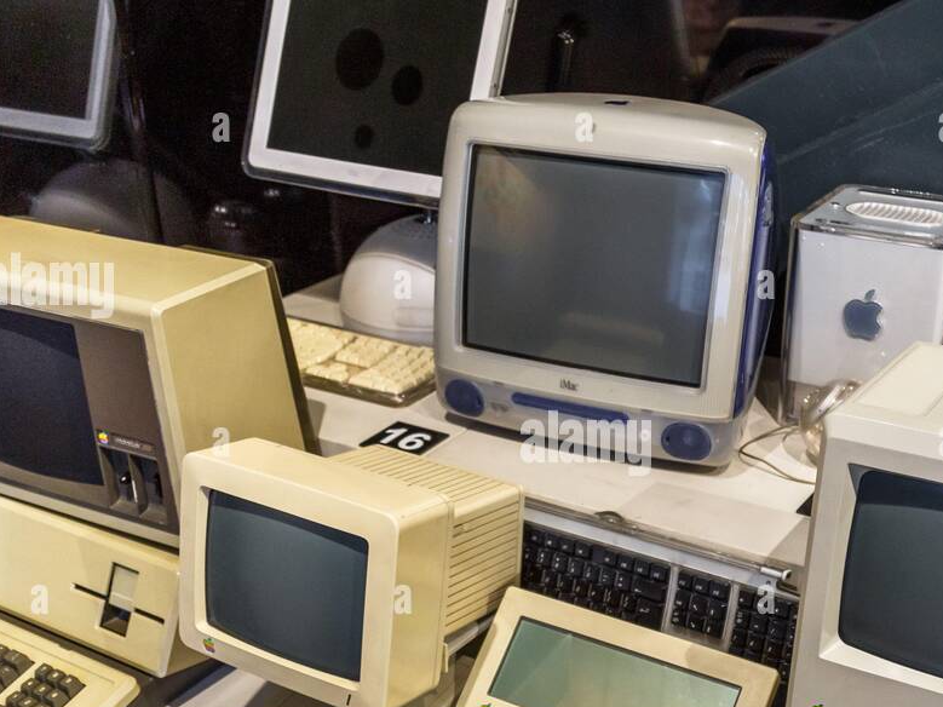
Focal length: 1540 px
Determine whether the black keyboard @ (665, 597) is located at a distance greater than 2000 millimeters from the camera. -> no
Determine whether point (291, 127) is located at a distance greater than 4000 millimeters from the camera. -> no
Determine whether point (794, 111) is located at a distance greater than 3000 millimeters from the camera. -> no
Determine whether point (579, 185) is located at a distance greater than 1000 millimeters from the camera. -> yes
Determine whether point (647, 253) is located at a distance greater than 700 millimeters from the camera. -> yes
